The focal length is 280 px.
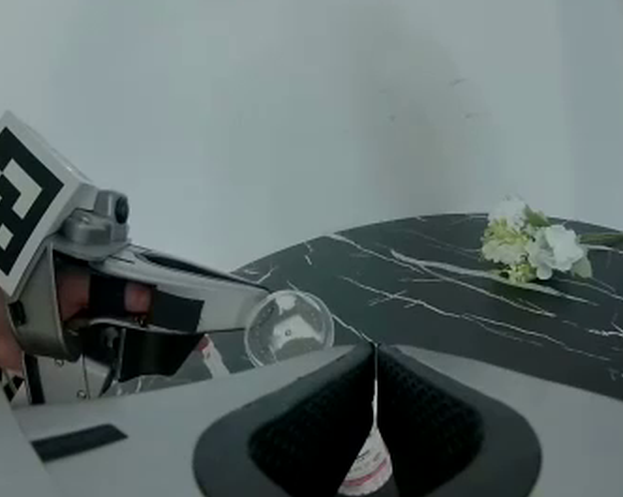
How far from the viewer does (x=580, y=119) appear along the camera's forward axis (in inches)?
16.36

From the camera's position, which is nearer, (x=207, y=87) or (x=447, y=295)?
(x=447, y=295)

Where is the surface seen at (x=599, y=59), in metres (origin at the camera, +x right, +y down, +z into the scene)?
(0.641, -0.430, 0.345)

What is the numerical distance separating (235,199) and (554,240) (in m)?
0.63

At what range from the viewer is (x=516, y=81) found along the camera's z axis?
16.96 inches

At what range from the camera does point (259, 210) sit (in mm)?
666

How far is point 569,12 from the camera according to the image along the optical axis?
0.33m

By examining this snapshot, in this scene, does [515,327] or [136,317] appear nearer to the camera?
[136,317]

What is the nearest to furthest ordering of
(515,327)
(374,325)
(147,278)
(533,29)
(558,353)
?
1. (147,278)
2. (558,353)
3. (515,327)
4. (374,325)
5. (533,29)

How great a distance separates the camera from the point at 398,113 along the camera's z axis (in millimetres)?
522

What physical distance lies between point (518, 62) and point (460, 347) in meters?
0.59

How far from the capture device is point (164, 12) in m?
0.52

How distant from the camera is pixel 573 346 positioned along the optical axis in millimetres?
179

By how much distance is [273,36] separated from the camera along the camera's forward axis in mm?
510

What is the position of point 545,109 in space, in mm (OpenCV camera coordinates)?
(499, -300, 435)

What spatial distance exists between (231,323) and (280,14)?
0.62 metres

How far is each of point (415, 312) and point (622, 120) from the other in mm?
726
